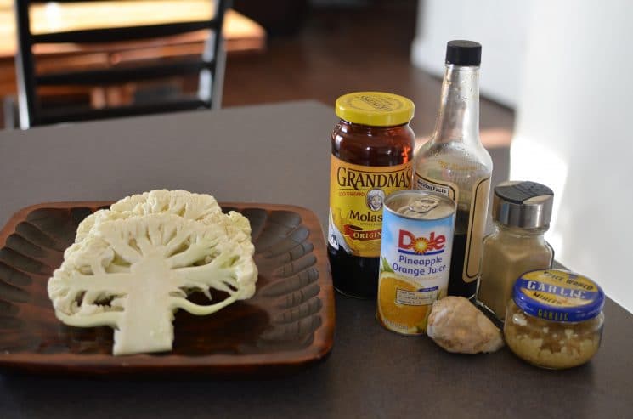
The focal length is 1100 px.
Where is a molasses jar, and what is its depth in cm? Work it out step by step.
Pixel: (365, 184)
Endpoints: (348, 294), (379, 92)
Span in the image = sqrt((379 - 348)**2 + (294 - 92)**2) = 204 px
Real span ~ 15.4 cm
Depth = focal length * real span / span in the image = 1100 * 15.4 / 204 = 83.0 cm
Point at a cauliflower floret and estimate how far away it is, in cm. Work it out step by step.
Pixel: (148, 275)
Endpoints: (49, 294), (251, 253)
Span in the image = sqrt((251 - 49)**2 + (294 - 253)**2) = 206 px
Real span ~ 14.9 cm
Depth = focal length * real span / span in the image = 1100 * 14.9 / 206 = 79.6 cm
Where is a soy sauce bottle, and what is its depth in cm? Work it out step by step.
Pixel: (459, 163)
Endpoints: (456, 41), (464, 296)
Span in the image = sqrt((464 - 456)**2 + (296 - 41)**2) = 255 px
Real span ~ 19.3 cm
Depth = focal length * real span / span in the image = 1100 * 19.3 / 255 = 83.3 cm
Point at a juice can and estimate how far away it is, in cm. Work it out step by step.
Pixel: (414, 257)
Endpoints: (402, 332), (424, 191)
Span in the image = sqrt((424 - 402)**2 + (332 - 191)**2) = 143 px
Real span ~ 10.4 cm
Depth = focal length * real span / span in the image = 1100 * 10.4 / 143 = 80.0 cm
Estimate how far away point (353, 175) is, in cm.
82.0
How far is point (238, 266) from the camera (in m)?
0.797
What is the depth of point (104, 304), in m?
0.796
